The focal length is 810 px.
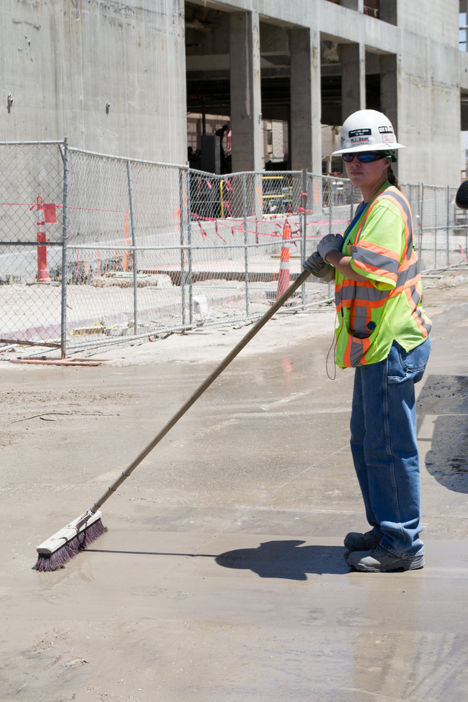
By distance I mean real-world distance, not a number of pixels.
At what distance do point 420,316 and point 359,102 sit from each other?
2665cm

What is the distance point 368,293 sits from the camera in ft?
11.1

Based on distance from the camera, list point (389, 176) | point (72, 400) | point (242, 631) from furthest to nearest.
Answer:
point (72, 400)
point (389, 176)
point (242, 631)

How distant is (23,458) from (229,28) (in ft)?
68.9

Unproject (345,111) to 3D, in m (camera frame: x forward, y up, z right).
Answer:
(28.86, 8.55, 3.98)

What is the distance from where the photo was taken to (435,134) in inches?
1309

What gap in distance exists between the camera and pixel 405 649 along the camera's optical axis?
2789mm

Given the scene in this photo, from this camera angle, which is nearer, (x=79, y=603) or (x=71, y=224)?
(x=79, y=603)

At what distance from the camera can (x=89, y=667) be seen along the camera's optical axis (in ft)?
9.05

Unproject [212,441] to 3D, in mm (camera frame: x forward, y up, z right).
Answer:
(5777, -644, -156)

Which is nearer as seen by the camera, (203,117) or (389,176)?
(389,176)

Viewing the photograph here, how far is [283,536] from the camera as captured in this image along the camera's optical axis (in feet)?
13.0

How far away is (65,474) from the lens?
506 centimetres

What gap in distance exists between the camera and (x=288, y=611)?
123 inches

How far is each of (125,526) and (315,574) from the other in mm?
1142

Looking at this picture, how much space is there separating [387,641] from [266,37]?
84.5 ft

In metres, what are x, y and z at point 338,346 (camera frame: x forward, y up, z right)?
(3.53, 0.02, 0.46)

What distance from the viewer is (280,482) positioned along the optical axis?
480 cm

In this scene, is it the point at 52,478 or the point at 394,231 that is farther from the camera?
the point at 52,478

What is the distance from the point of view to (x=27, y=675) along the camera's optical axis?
2.72 m

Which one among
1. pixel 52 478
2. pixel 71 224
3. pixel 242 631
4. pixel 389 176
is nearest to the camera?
pixel 242 631

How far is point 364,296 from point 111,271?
13314 mm

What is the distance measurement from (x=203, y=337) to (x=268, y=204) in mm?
17431
